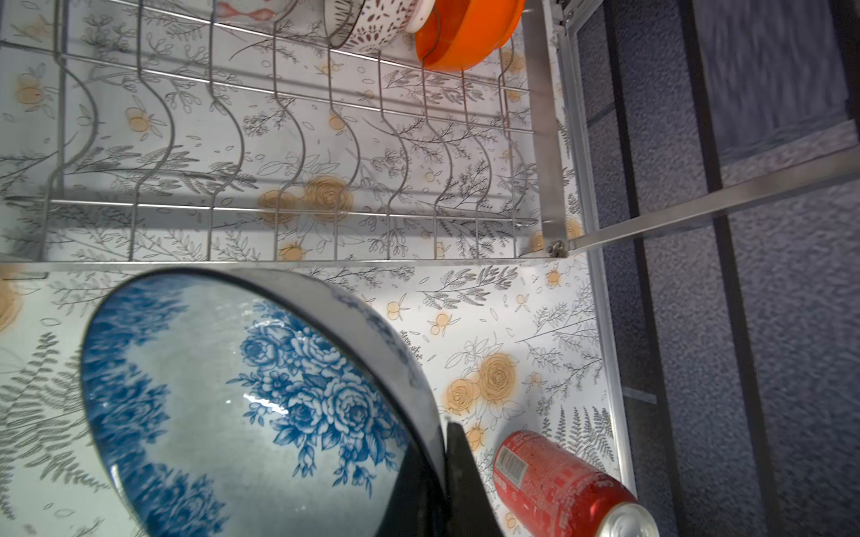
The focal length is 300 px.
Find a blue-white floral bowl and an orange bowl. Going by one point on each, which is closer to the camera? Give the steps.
Blue-white floral bowl: pixel (261, 407), depth: about 11.8 cm
Orange bowl: pixel (467, 28), depth: about 23.0 cm
Compare the depths: 11.8 < 23.0
Closer: blue-white floral bowl
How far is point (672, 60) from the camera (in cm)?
33.4
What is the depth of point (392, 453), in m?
0.108
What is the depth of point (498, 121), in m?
0.335
